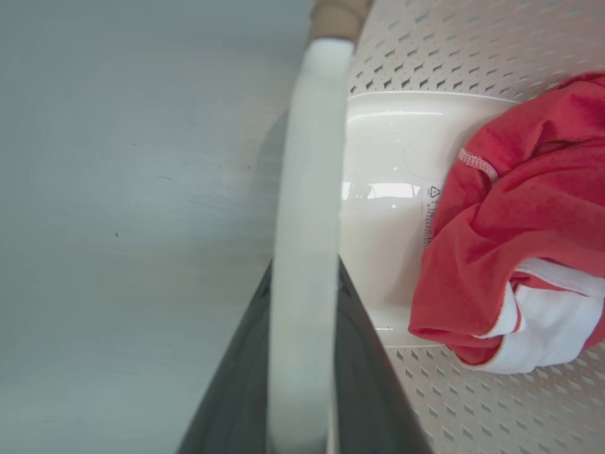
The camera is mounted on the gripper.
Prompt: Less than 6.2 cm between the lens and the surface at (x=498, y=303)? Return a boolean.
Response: false

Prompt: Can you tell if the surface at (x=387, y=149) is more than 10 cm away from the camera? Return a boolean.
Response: true

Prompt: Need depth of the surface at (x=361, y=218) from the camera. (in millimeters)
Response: about 197 mm

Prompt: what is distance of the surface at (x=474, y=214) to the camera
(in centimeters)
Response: about 17.5 cm

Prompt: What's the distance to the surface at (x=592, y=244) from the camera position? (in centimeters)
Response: about 14.1 cm

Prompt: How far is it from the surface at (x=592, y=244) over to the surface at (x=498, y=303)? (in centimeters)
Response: about 5.5 cm

